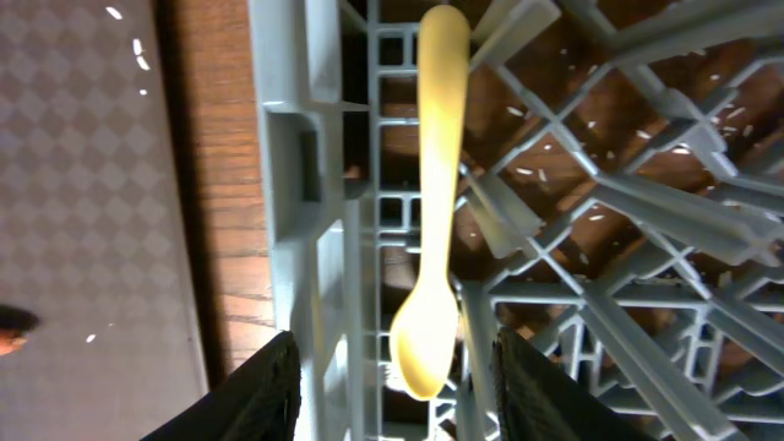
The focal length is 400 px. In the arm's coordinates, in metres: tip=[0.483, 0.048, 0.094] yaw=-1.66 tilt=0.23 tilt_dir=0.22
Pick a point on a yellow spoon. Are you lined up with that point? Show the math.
Yellow spoon: at (423, 332)
Going straight down, the gripper lands at: (403, 251)
Error right in the image ≈ 0.009 m
Error up in the image ≈ -0.027 m
Image right, in the arm's axes = (cos(yaw), sin(yaw)) = (cos(-1.66), sin(-1.66)) = (-0.089, -0.996)
Image up, in the arm's axes = (-sin(yaw), cos(yaw)) = (0.996, -0.089)
Move = error right × image right + error up × image up = 0.009 × (-0.089, -0.996) + (-0.027) × (0.996, -0.089) = (-0.028, -0.007) m
Goal = tip + move = (0.483, 0.048) + (-0.028, -0.007) = (0.455, 0.041) m
Length of the move = √((-0.028)² + (-0.007)²) = 0.029 m
Lined up (within 0.02 m)? 0.029 ≥ 0.02, so no
